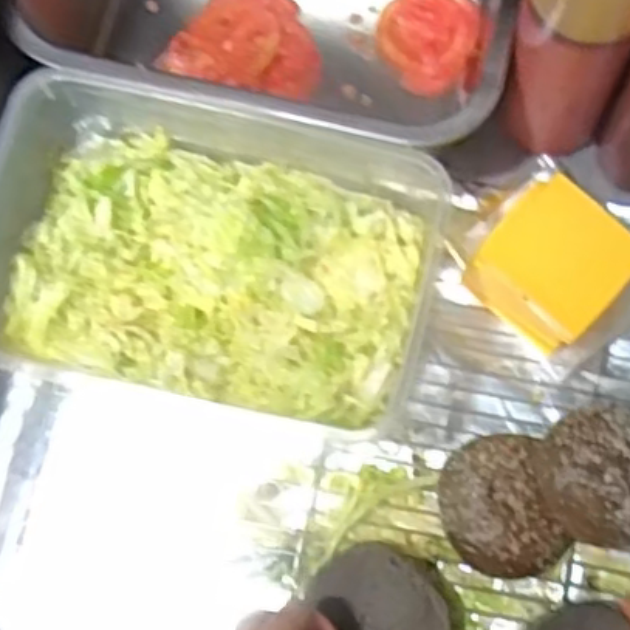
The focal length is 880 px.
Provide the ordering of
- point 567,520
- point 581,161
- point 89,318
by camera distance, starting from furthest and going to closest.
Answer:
point 581,161
point 89,318
point 567,520

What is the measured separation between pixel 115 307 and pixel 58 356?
0.148 ft

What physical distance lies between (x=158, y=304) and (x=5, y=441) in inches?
5.30

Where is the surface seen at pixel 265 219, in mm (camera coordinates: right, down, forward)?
(-29, -60, 585)

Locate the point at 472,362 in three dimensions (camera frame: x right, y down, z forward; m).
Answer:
(0.109, 0.033, 0.597)

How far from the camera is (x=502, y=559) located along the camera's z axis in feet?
1.72

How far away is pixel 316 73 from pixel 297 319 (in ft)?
0.66

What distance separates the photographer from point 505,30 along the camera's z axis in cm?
54.2

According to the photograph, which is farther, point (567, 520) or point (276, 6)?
point (276, 6)

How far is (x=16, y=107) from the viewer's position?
1.814ft

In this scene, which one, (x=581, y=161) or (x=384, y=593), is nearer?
(x=384, y=593)

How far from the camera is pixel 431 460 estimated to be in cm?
58.3

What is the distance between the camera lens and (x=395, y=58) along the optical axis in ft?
2.13

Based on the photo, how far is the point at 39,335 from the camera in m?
0.56

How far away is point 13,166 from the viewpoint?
1.834ft

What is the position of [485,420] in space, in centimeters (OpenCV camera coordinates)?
(11.6, 7.2, 58.8)

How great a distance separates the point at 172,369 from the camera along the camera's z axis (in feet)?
1.85

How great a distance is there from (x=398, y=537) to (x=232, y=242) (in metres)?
0.22

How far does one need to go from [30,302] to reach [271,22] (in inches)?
10.20

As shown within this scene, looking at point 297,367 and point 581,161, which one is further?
point 581,161

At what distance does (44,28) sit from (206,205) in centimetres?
14.8

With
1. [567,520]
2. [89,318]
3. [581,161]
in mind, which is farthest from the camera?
[581,161]

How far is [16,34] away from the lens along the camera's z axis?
0.57m
